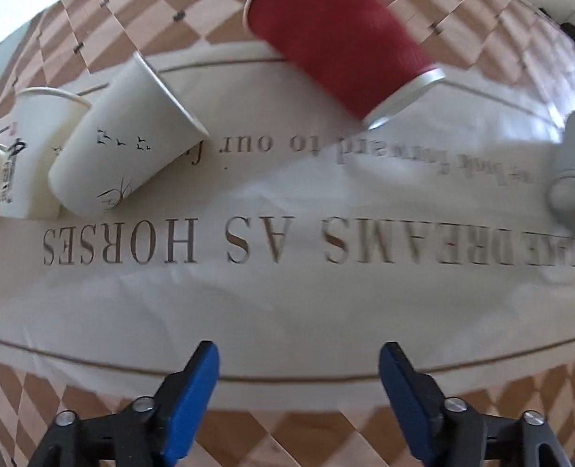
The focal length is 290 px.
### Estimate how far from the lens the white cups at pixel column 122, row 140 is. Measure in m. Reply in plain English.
The distance from the camera to the white cups at pixel column 122, row 140 is 0.127m.

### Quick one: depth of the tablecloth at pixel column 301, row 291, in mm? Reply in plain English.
Looking through the camera, the tablecloth at pixel column 301, row 291 is about 174mm away.

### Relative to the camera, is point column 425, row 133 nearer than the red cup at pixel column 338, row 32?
No.

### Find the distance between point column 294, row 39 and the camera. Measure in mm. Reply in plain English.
Point column 294, row 39 appears at a camera distance of 148mm.

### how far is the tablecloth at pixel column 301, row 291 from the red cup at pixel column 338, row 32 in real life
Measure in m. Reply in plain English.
The estimated distance from the tablecloth at pixel column 301, row 291 to the red cup at pixel column 338, row 32 is 0.156m.

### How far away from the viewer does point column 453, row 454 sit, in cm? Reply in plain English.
Point column 453, row 454 sits 4.4cm from the camera.

